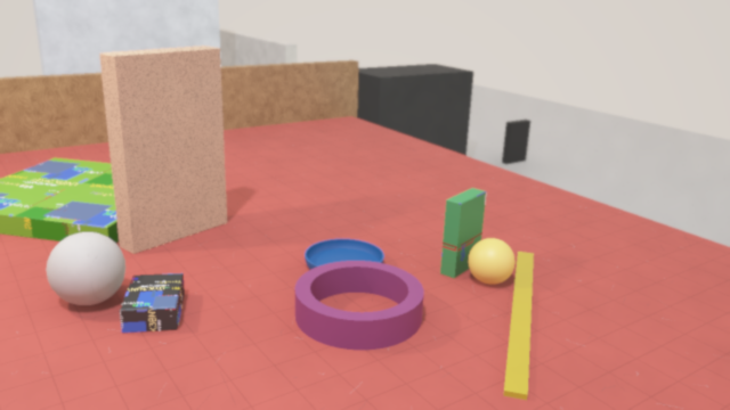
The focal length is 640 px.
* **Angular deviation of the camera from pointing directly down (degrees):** 70°
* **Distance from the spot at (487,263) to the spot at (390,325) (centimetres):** 12.6cm
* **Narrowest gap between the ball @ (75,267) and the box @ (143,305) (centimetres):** 0.6cm
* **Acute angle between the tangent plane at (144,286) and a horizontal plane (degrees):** 0°
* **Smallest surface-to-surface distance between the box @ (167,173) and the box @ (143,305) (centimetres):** 8.5cm
